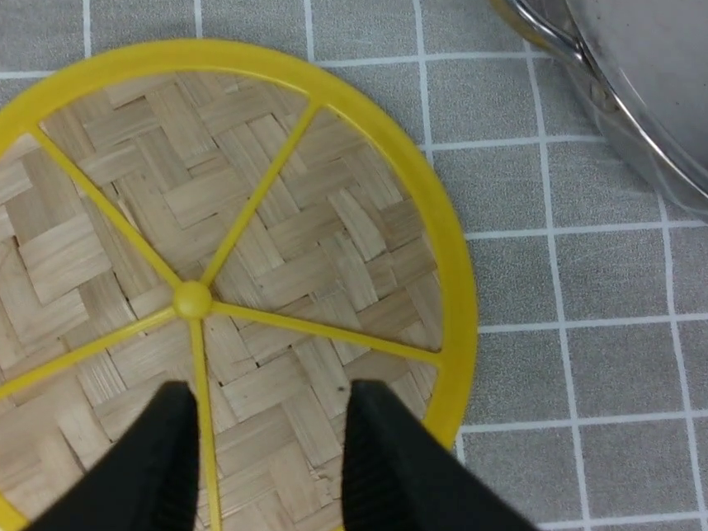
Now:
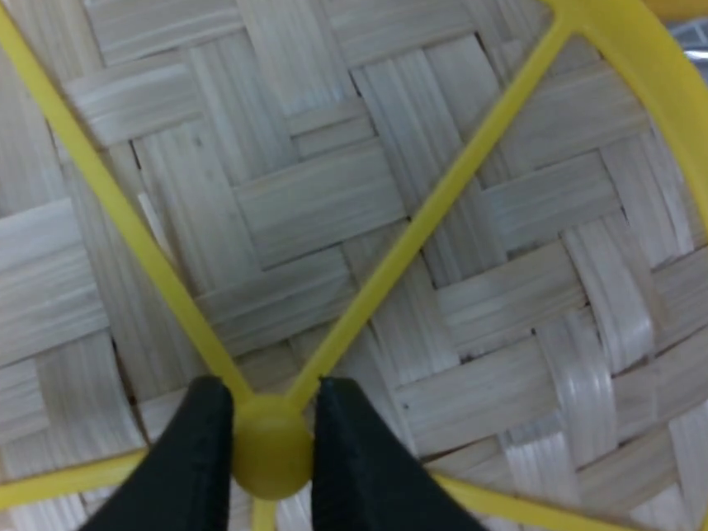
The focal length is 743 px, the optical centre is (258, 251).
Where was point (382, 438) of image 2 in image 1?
on the gripper
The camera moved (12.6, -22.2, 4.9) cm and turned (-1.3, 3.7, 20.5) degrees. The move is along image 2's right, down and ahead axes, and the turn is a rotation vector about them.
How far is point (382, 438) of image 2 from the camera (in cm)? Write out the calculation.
Match in image 1: it moves with the camera, so can't triangulate
Depth by eye ≈ 9.5 cm
